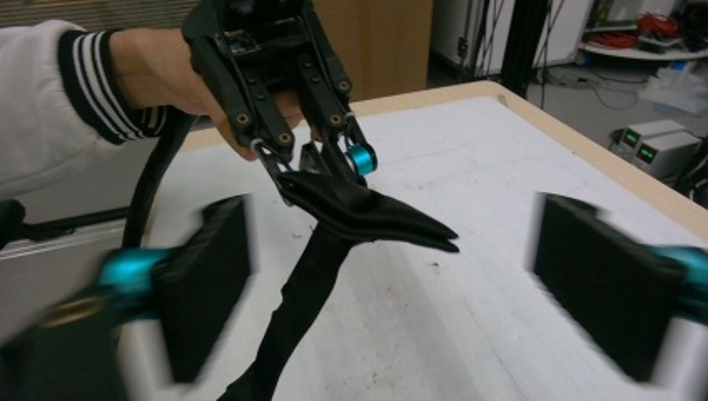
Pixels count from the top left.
From the camera, how far is the spot at pixel <605, 172>?
about 447 mm
Estimate the true distance between the spot at pixel <426, 365> and the spot at pixel <107, 279>.
about 240 mm
which one is more distant the spot at pixel <107, 279> or the spot at pixel <501, 102>
the spot at pixel <501, 102>
Tell me how far it is between the spot at pixel <166, 144> and the spot at pixel <501, 102>.
about 537 mm
Which one is deeper in the image, the spot at pixel <237, 318> or the spot at pixel <429, 59>?
the spot at pixel <429, 59>
How far off is the spot at pixel <166, 144> from whoever took this picture?
about 285 mm
What distance separates the spot at pixel <429, 59> from the spot at pixel <237, 318>?
about 2407 mm
Camera distance of the spot at pixel <426, 365>?
about 258 mm
